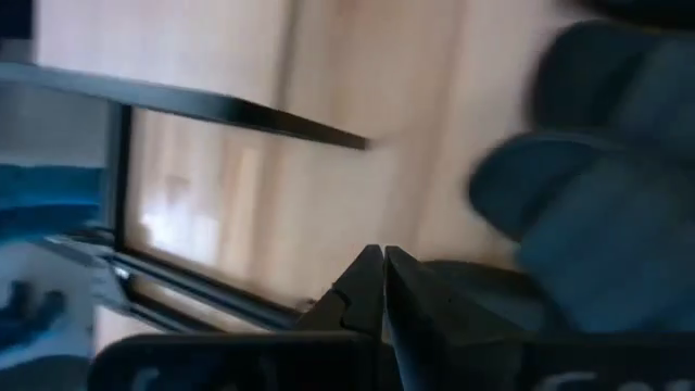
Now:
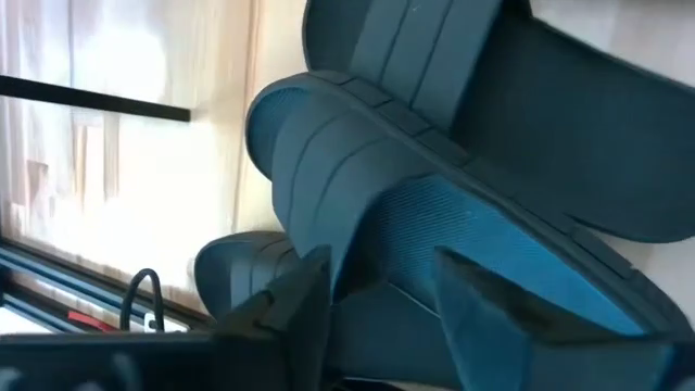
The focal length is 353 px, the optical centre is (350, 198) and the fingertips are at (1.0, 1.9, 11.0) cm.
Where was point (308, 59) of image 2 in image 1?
[532, 116]
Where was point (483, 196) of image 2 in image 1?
out of view
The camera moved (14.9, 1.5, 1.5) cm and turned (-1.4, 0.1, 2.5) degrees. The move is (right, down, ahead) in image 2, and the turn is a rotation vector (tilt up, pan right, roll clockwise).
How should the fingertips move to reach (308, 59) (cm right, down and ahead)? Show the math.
Match in image 1: (532, 116)
Lens distortion: small
Corrected for the turn = (532, 116) rotated by (1.4, -0.1, -2.5) degrees = (528, 99)
Parallax in x = 528 − 308 = 220 px
Pixels from centre = 528 − 350 = 178 px
Depth = (focal length × move right − pixels from centre × move ahead) / parallax = (353 × 14.9 − 178 × 1.5) / 220 = (5259.7 − 267) / 220 = 4992.7 / 220 = 22.7 cm
Right of the camera = (x − centre x) × depth / focal length = (308 − 350) × 22.7 / 353 = -2.7 cm
Down from the camera = (y − centre y) × depth / focal length = (59 − 198) × 22.7 / 353 = -8.9 cm
From the fingertips = (right, down, depth) − fingertips = (-2.7, -8.9, 22.7) − (1.0, 1.9, 11.0) = (-3.7, -10.8, 11.7) cm
Would closing now pinch that exact spot? no
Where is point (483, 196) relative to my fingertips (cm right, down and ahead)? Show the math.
Match in image 1: out of view, so can't triangulate
Depth by eye ≈ 13.9 cm
Right of the camera = (x − centre x) × depth / focal length = (483 − 350) × 13.9 / 353 = 5.2 cm
Down from the camera = (y − centre y) × depth / focal length = (196 − 198) × 13.9 / 353 = -0.1 cm
From the fingertips = (right, down, depth) − fingertips = (5.2, -0.1, 13.9) − (1.0, 1.9, 11.0) = (4.2, -2.0, 2.9) cm
Would closing now pinch that exact spot? no
